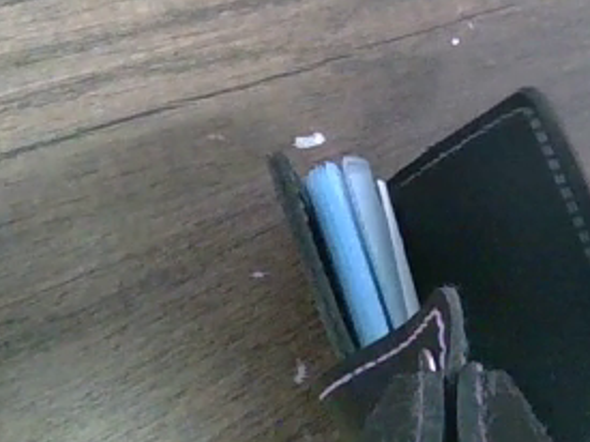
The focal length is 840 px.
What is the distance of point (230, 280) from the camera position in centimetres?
21.1

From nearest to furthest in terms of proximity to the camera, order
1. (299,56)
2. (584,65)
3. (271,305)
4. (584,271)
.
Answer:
(584,271), (271,305), (299,56), (584,65)

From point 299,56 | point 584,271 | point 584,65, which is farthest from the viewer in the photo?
point 584,65

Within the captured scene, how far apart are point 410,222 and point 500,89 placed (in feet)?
0.348

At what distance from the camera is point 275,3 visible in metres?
0.235

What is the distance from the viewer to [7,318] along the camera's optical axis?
0.637 ft

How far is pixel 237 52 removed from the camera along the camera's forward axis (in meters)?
0.227

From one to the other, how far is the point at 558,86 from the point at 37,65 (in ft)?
0.507

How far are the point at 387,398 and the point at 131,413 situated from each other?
0.398ft

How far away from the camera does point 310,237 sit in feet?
0.505

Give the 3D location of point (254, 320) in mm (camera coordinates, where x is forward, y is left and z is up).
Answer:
(211, 9, -23)

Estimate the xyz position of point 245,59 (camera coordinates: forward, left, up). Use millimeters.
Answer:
(228, 13, 43)

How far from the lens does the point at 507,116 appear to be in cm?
15.9

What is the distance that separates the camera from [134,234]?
0.207 m

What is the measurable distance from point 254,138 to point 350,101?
3.1 cm

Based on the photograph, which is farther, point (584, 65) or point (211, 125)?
point (584, 65)

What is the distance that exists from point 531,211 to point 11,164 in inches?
4.61

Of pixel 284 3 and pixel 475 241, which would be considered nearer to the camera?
pixel 475 241

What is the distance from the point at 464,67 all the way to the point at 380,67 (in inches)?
1.14

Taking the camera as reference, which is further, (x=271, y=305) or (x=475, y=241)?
(x=271, y=305)

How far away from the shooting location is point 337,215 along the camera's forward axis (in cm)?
15.0

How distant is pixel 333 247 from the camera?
0.492ft

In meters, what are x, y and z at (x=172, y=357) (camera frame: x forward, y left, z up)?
(0.203, 0.027, -0.030)
